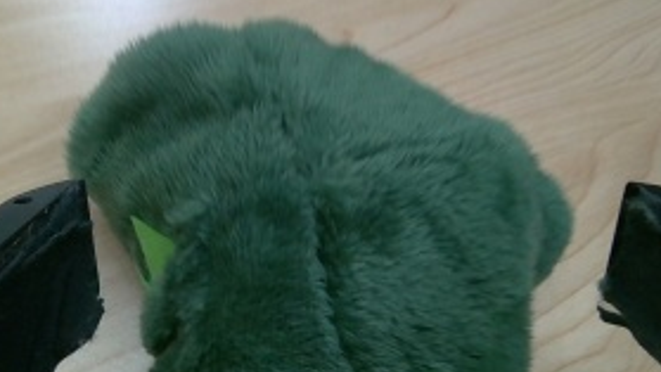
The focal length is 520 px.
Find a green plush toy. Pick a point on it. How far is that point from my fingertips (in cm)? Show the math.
Where the fingertips would meet: at (340, 224), depth ≈ 11.4 cm
Green plush toy: at (328, 261), depth ≈ 9.8 cm
Forward = object depth - fingertip depth = 9.8 - 11.4 = -1.6 cm
Right of the fingertips ≈ -0.4 cm
Down from the fingertips ≈ 0.6 cm
Straight-line distance = √(forward² + right² + down²) = √((-1.6)² + (-0.4)² + 0.6²) = 1.8 cm
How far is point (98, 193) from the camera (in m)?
0.145
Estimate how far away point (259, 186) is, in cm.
10.6
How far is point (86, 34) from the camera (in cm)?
21.3
